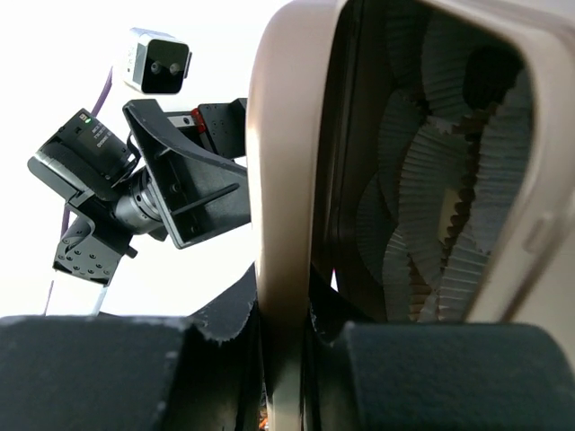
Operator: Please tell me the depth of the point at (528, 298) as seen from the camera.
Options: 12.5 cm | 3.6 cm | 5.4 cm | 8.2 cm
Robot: 8.2 cm
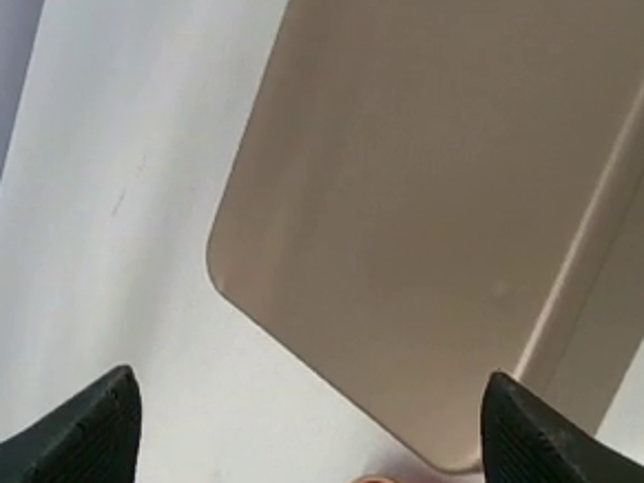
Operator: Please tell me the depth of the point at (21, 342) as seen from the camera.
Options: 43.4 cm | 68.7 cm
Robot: 68.7 cm
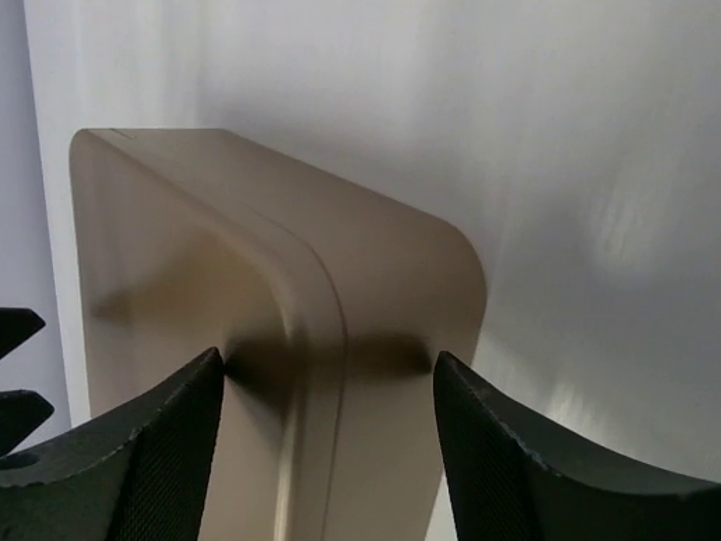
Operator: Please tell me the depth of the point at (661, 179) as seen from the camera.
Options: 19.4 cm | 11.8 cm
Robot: 11.8 cm
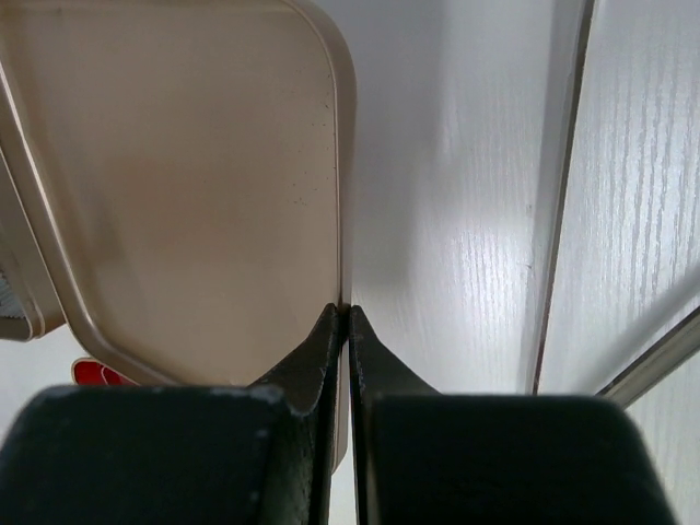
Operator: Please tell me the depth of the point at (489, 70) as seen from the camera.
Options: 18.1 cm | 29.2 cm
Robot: 18.1 cm
